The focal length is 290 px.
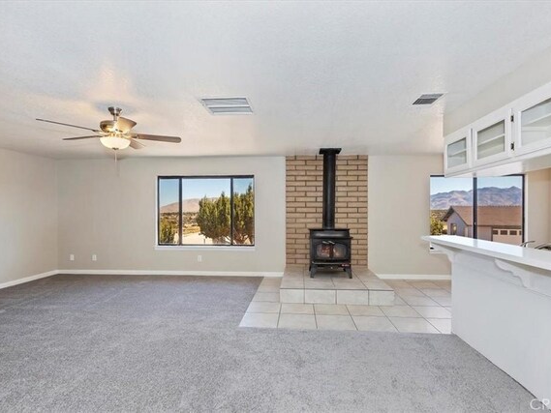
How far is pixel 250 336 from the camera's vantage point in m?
2.99

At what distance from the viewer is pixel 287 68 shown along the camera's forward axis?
2.03 meters

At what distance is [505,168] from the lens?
2.20 m

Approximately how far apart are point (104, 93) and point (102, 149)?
9.25 ft

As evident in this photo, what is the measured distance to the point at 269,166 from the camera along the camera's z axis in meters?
5.54

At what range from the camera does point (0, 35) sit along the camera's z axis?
1.64m

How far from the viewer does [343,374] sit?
232 centimetres

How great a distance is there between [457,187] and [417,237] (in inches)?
46.0

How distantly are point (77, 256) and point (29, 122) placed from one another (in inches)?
134

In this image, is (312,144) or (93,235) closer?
(312,144)

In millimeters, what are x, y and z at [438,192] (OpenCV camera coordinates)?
(3035, -252, 5370)

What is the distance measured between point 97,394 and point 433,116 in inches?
154

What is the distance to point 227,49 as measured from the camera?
1806 mm

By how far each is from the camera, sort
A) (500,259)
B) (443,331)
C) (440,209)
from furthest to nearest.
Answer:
(440,209) > (443,331) > (500,259)

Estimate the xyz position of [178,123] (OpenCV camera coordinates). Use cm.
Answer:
(-113, -97, 337)

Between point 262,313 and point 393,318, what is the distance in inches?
63.0

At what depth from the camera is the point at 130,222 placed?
18.8 feet

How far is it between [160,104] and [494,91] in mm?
2871

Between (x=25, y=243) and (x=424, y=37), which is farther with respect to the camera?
(x=25, y=243)

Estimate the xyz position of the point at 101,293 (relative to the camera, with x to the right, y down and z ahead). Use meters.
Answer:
(-2.71, 1.35, 4.48)

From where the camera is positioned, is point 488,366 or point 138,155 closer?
point 488,366

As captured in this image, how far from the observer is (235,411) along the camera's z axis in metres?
1.91

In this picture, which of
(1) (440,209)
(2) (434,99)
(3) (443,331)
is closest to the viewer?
(2) (434,99)
